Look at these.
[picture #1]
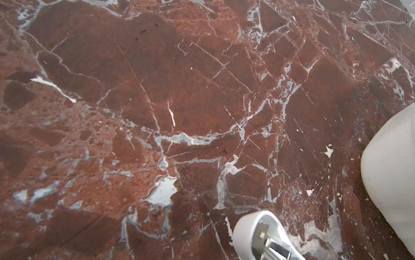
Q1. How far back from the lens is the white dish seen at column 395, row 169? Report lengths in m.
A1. Approx. 0.154 metres

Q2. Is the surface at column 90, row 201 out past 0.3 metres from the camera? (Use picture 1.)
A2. No

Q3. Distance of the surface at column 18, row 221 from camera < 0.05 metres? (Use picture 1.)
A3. No

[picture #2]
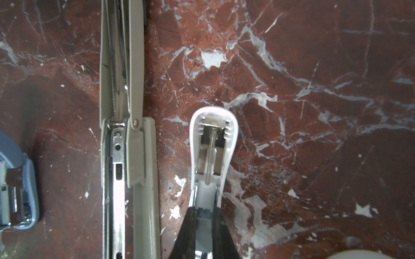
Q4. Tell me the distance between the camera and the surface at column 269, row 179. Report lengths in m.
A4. Approx. 0.115 metres

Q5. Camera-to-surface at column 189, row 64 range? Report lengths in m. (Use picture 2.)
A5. Approx. 0.124 metres

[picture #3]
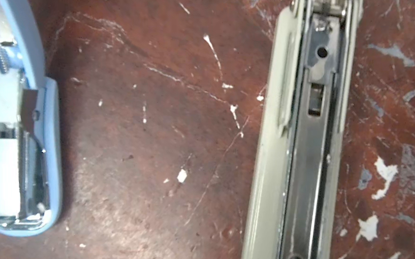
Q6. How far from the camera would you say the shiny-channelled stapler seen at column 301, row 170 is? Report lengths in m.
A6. Approx. 0.105 metres

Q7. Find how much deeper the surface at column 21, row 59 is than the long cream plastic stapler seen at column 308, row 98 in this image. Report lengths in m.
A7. Approx. 0.023 metres

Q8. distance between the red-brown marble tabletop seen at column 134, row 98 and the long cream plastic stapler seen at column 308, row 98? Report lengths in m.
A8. Approx. 0.074 metres

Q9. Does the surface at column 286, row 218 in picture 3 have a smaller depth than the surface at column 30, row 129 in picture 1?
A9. Yes

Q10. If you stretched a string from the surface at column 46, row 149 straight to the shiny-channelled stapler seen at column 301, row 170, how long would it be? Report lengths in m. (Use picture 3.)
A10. Approx. 0.100 metres

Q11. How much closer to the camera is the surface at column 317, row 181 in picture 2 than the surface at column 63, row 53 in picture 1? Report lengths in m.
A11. 0.055 metres

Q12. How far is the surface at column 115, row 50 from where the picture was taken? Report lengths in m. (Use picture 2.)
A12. Approx. 0.107 metres

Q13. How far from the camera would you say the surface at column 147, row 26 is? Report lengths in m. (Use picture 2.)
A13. Approx. 0.129 metres

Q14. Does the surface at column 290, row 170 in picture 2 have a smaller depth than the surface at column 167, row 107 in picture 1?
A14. Yes

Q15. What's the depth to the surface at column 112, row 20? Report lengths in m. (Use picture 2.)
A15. Approx. 0.106 metres

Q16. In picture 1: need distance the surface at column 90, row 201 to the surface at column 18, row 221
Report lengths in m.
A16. Approx. 0.031 metres

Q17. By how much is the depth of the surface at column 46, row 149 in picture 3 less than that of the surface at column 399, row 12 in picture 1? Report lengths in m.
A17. 0.267 metres

